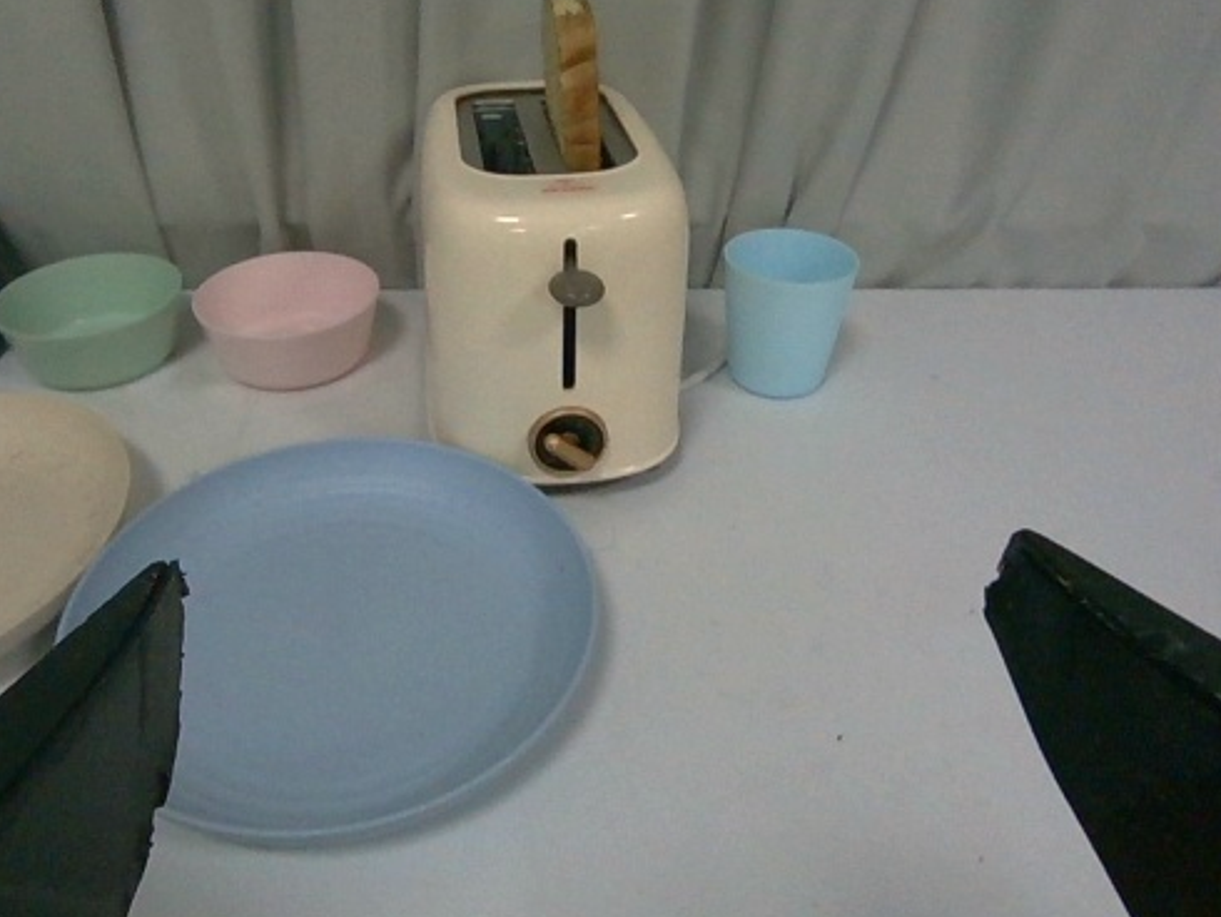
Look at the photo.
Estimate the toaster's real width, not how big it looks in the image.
124 mm
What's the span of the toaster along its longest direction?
188 mm
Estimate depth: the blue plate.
443 mm
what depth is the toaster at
447 mm
